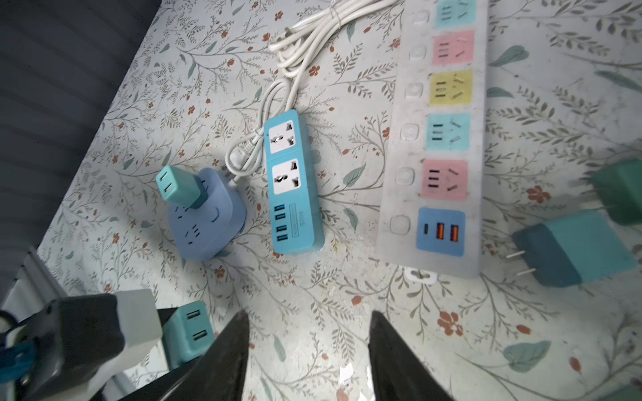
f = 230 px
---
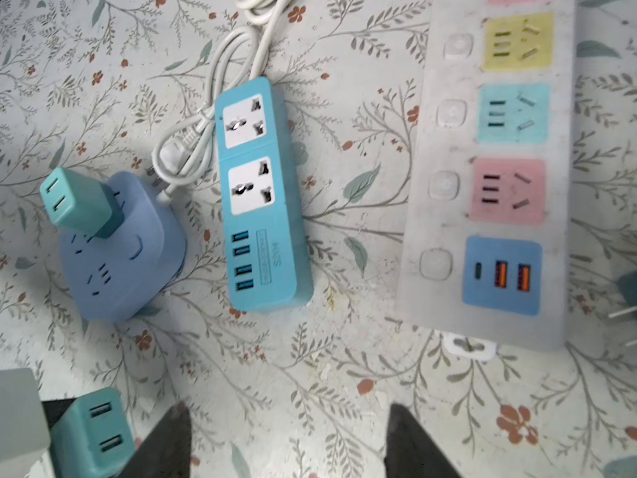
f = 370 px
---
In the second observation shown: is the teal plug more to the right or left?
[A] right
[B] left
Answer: [B] left
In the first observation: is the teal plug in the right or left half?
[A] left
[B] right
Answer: [A] left
